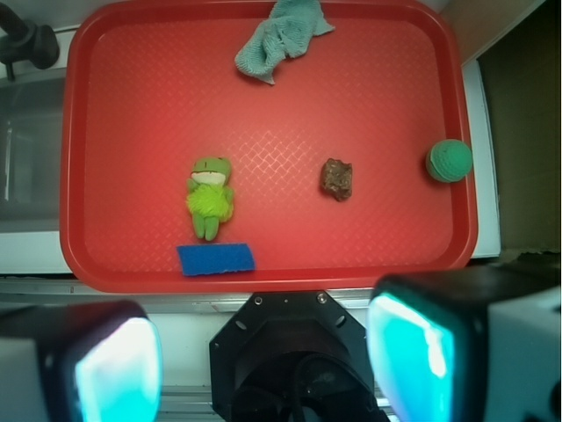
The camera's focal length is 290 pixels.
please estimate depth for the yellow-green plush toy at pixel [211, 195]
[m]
0.268
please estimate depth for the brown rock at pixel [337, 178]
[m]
0.270
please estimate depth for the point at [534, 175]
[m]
0.258
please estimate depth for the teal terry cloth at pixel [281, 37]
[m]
0.289
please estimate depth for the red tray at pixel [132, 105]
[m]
0.292
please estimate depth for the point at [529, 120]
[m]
0.257
